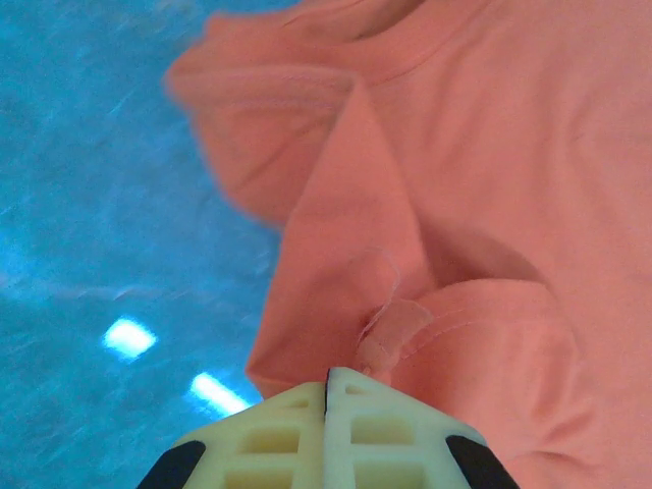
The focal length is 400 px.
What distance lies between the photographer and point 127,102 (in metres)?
0.181

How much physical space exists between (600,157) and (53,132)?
25.7 cm

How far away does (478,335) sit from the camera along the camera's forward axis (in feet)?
0.575

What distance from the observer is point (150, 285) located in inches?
7.31

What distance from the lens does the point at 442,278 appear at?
0.191 metres

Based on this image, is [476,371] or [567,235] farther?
[567,235]

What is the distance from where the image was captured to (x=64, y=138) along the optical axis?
180mm

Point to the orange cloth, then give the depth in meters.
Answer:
[489,183], 0.190 meters

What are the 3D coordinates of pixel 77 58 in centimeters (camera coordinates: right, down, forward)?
(-10.9, -8.4, 17.8)

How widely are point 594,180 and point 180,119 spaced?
0.199m

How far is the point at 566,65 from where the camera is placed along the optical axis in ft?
0.623

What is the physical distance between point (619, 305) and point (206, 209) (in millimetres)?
207

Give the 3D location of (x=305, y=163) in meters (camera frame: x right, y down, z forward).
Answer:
(-0.007, -0.037, 0.182)

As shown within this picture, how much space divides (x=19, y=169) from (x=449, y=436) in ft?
0.673

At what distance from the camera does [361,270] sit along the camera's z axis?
17.4 centimetres

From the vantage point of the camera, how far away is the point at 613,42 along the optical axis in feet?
0.627
